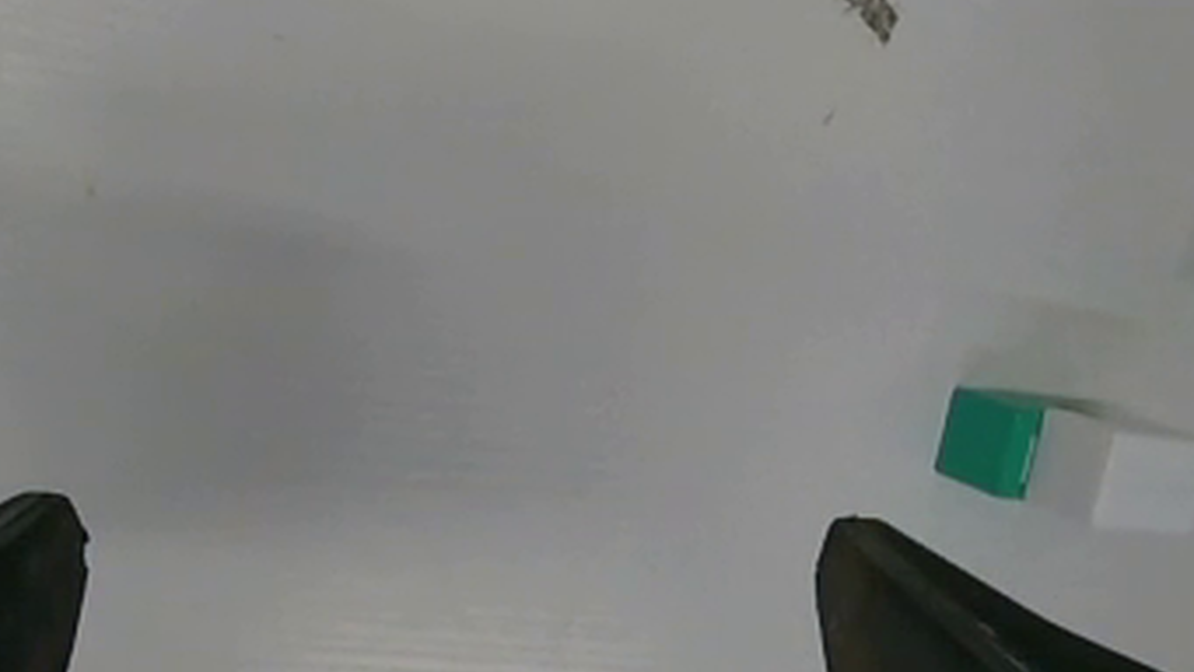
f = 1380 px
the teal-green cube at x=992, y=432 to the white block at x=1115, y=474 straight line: 41 millimetres.
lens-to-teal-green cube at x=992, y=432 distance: 436 millimetres.
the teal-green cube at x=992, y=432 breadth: 31 millimetres.
